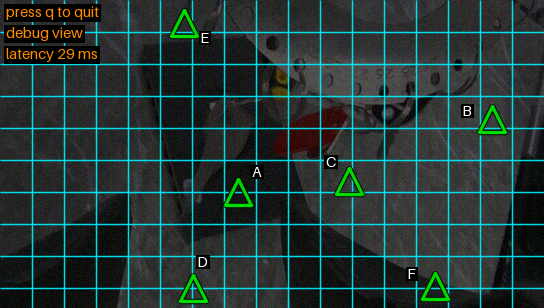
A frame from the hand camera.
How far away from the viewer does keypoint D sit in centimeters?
30.1
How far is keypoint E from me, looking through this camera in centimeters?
36.1
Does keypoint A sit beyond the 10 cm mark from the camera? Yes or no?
yes
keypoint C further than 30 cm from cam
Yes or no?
yes
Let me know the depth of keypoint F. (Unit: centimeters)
7.5
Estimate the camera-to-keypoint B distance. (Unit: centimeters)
50.0
